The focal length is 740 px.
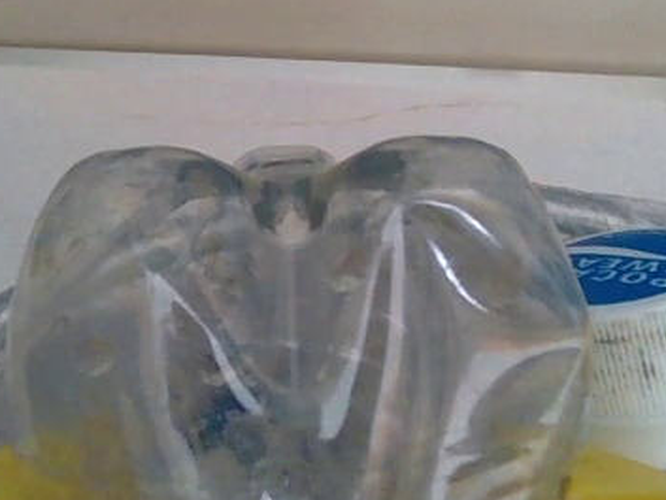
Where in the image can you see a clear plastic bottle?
(295, 361)

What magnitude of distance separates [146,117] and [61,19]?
3.08 inches

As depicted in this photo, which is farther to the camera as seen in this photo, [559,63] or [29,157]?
[559,63]

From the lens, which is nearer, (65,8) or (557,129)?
(65,8)

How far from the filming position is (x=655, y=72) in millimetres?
506

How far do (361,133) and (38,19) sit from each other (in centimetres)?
20.4

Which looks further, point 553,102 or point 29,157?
point 553,102

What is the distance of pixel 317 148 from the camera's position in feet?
1.430

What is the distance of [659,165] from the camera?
0.466 m

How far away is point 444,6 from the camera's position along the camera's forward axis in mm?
427

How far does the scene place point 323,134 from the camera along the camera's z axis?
0.441 meters

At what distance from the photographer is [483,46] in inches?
18.46

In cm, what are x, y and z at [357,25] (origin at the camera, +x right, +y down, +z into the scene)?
(1.5, -13.6, 44.1)

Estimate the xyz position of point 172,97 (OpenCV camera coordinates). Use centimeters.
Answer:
(-9.6, -9.2, 43.5)

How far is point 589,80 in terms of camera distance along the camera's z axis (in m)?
0.481

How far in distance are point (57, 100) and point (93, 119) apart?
0.082 feet

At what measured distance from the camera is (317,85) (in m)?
0.450

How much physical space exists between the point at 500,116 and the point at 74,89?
0.260m
